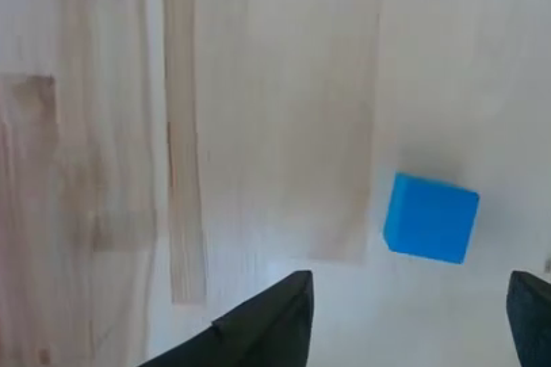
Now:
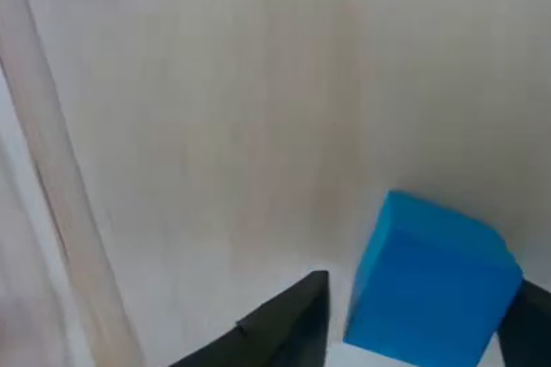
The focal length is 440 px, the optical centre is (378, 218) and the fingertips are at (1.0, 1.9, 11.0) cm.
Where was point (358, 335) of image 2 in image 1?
[389, 241]
